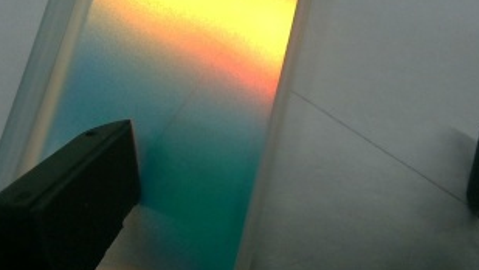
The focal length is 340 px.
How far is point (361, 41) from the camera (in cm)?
10.1
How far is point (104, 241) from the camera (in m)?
0.070
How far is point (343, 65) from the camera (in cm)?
10.0
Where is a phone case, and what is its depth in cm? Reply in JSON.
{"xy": [165, 44], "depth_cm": 10.3}
